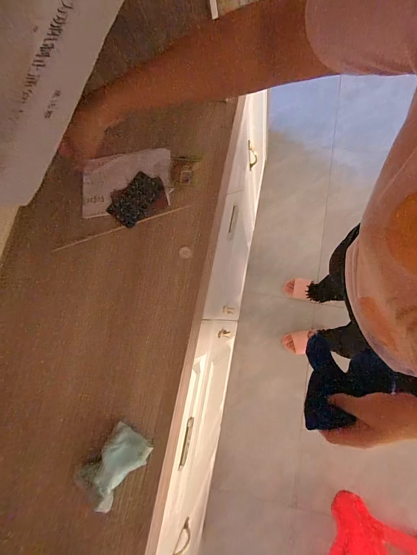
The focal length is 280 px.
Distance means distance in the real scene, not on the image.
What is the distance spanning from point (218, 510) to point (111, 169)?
147.4 centimetres

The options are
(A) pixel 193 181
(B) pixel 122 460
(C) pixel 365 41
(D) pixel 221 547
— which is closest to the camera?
(C) pixel 365 41

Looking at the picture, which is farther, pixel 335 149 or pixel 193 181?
pixel 335 149

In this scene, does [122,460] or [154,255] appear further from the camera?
[154,255]

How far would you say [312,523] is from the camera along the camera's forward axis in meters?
1.29

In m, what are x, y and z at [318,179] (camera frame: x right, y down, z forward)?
(0.600, -0.538, 1.438)

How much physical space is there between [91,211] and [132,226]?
0.250ft

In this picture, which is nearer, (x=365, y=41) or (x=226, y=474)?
(x=365, y=41)

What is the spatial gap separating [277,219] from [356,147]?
1.841 ft

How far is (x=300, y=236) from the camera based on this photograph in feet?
4.81

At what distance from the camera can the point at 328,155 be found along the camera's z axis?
4.562 feet

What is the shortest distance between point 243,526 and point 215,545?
0.13 metres

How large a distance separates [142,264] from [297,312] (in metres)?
1.12

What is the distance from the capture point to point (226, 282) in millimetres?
1208

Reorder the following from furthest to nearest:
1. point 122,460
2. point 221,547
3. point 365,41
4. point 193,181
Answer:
point 221,547
point 193,181
point 122,460
point 365,41

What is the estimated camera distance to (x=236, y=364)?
1.35 meters

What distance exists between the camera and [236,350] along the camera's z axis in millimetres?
1375

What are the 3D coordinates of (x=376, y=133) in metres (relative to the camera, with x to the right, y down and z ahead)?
(0.864, -0.744, 1.300)

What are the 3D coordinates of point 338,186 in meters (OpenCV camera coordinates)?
(0.709, -0.504, 1.434)

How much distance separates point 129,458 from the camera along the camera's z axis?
1.304 feet

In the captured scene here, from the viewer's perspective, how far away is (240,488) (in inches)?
54.58

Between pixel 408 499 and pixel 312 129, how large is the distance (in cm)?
174.3

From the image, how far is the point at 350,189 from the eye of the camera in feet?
4.68
